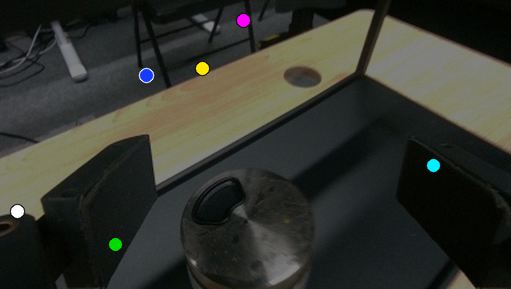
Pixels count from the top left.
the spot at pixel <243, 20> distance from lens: 235 cm
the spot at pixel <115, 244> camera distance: 8 cm
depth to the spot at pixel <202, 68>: 180 cm
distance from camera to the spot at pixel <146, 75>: 179 cm
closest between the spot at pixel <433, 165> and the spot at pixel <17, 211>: The spot at pixel <433, 165>
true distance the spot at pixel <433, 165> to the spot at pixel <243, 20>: 249 cm
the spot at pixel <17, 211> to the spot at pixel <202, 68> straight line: 167 cm
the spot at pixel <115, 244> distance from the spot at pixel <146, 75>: 189 cm
